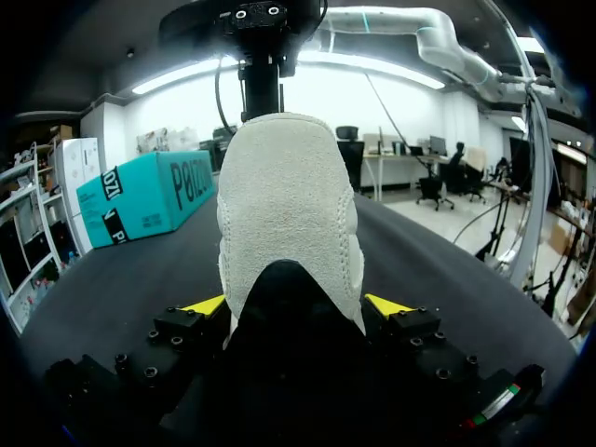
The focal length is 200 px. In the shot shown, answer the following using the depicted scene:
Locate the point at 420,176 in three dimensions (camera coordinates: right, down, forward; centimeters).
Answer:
(257.1, -109.9, 346.9)

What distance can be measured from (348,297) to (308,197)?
1.78 inches

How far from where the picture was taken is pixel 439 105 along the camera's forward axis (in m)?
3.051

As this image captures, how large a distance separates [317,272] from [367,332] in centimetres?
4.8

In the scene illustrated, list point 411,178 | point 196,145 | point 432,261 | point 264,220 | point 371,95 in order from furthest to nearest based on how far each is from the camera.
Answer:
point 411,178 > point 371,95 > point 196,145 > point 432,261 > point 264,220

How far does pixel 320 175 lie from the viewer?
0.080m

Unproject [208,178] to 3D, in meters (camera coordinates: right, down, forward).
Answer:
(-0.300, -0.167, 0.590)

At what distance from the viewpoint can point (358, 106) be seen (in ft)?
9.496

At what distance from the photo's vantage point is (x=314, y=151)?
0.080m

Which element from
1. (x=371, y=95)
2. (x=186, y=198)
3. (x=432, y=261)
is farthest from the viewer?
(x=371, y=95)

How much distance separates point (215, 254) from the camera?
0.756 feet

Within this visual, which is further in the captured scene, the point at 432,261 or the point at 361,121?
the point at 361,121

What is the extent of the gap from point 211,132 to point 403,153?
3261 mm

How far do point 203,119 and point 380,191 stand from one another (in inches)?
123.01

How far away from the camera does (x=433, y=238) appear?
8.41 inches

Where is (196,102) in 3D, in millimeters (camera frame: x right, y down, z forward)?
(-1685, -2071, 2428)

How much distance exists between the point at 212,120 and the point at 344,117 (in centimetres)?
219.3

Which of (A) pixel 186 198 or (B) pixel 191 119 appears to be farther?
(B) pixel 191 119

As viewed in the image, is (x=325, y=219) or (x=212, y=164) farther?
(x=212, y=164)

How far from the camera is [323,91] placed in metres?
2.723

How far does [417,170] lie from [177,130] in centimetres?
461.0

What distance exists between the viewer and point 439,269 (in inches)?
6.13

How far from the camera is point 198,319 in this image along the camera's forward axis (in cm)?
6.7
